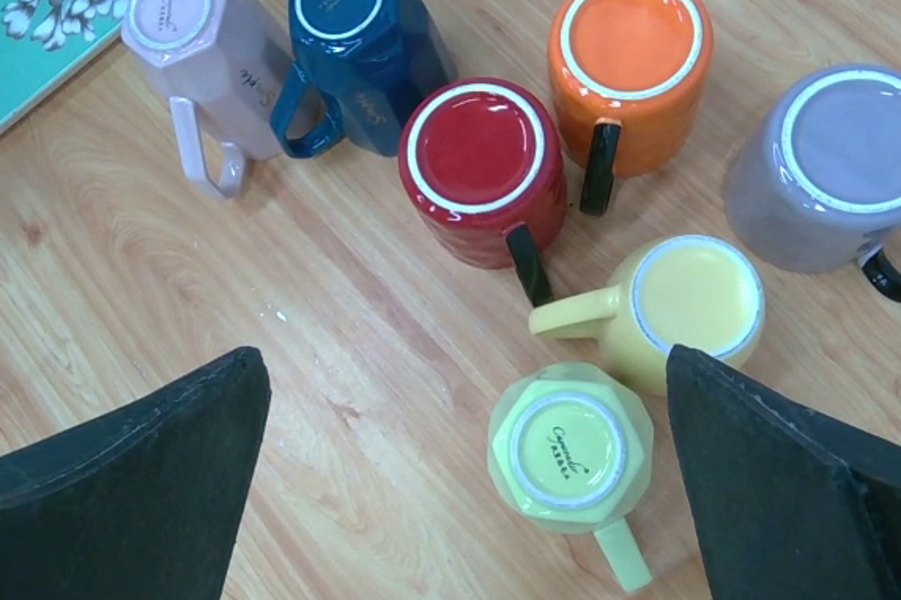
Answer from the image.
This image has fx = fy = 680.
Query: Which way, right or left in the camera view, would the pink mug near x=203, y=37 need to slide to close the horizontal gap with the red-lined mug near x=482, y=162?
Result: right
Query: Suppose the arm on whichever side of the frame is closer handles the pink mug near x=203, y=37. Is that the left-side arm?
Result: yes
Query: If this photo were placed immediately to the right of another photo, would the painted mug near x=630, y=32 be closer to the join than to this photo's outer edge?
Result: no
Query: Were the wrist camera rolled upside down about its lens axis, would the painted mug near x=630, y=32 show up to the right or left of the red-lined mug near x=482, y=162?
Result: left
